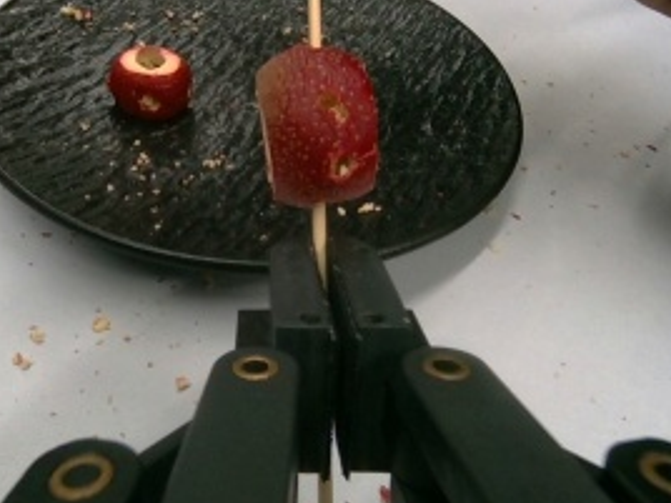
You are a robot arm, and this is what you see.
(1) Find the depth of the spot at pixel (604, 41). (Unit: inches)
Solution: Approximately 12.6 inches.
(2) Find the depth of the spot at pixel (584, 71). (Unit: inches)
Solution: Approximately 11.6 inches.
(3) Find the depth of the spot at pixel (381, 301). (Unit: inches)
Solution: Approximately 3.3 inches.
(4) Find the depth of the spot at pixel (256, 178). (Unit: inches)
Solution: Approximately 7.2 inches.
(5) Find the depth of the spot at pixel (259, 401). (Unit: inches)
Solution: Approximately 2.5 inches.
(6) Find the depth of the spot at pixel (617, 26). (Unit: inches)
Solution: Approximately 13.2 inches.
